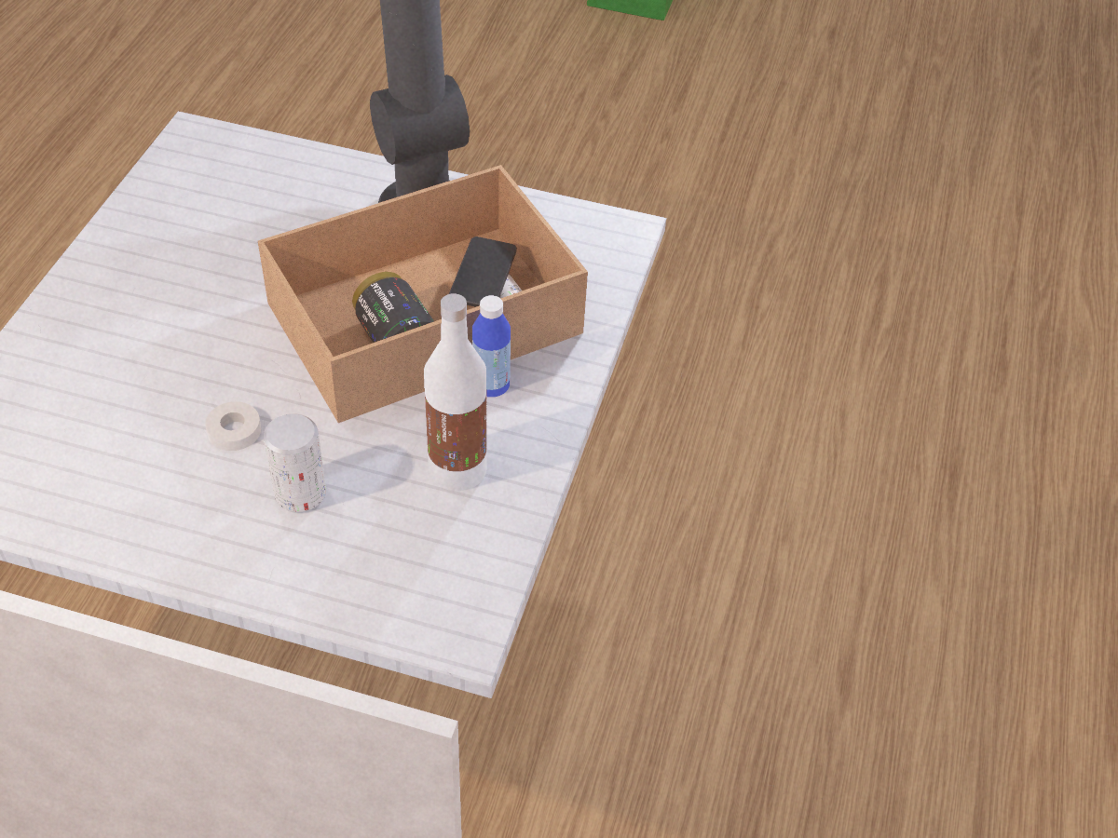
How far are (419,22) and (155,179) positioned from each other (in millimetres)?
576

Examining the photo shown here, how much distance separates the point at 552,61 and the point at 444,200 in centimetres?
189.7

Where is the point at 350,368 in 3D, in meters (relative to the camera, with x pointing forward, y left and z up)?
(1.789, 0.271, 0.066)

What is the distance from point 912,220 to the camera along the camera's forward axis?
3.41m

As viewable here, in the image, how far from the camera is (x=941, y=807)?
2.37 m

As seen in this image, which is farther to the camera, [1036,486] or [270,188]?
[1036,486]

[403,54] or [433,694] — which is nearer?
[403,54]

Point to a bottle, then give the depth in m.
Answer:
[456, 403], 1.657 m

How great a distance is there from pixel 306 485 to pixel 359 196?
625 millimetres

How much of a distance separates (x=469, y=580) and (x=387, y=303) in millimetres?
424

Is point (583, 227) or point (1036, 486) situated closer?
point (583, 227)

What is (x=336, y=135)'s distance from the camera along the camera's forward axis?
3.54 meters

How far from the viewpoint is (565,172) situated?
347.7 cm

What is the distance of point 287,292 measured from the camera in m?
1.85

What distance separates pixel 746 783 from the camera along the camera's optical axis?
94.02 inches

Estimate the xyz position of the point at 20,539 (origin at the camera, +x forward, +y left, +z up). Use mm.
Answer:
(1706, 668, -150)

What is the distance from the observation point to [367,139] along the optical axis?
3.54 meters

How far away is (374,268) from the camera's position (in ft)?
6.72
